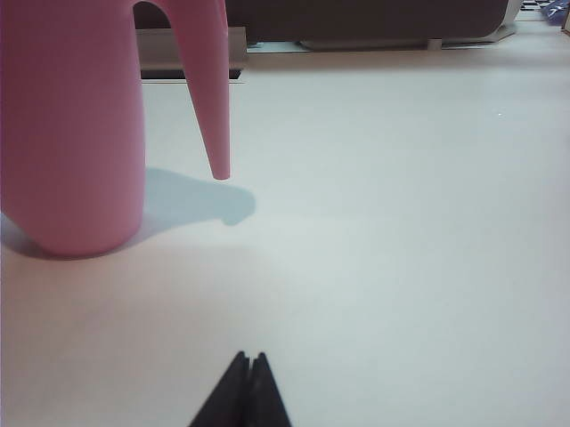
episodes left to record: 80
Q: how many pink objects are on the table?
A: one
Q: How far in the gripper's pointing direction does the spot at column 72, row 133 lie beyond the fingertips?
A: 0.169 meters
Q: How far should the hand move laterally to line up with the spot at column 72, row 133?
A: 0.126 meters to the left
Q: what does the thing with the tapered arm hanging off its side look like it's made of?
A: smooth plastic, by the look of it
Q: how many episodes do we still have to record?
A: There are 80 episodes left to record.
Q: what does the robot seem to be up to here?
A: Looks like it's approaching the pink container on the white table, maybe to grab it by the handle.
